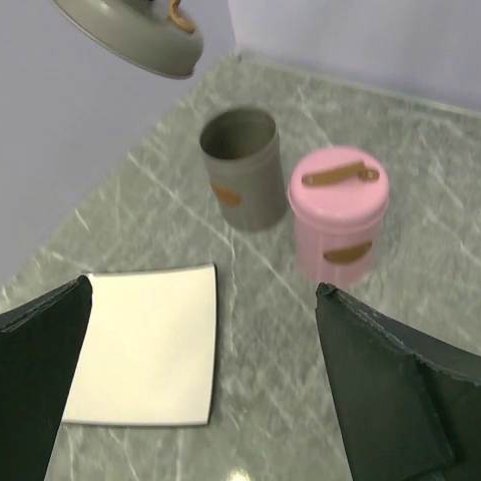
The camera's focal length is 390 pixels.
<question>Looking at the gripper, is the grey lunch box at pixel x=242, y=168 off to its left or its right?</question>
<answer>Right.</answer>
<question>Check whether the plate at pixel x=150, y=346 sits less than 30 cm away from the jaw tips.</question>
<answer>No.</answer>
<question>Tell me how much farther the gripper must advance to line up with the grey lunch box. Roughly is fine.</question>
<answer>30 cm.</answer>
<question>Given the gripper's current pointing direction, how far ahead of the fingertips is the pink cylinder? Roughly is fine.</question>
<answer>20 cm.</answer>
<question>Does the pink cylinder appear on the left or right relative to the tool tip?</question>
<answer>Right.</answer>
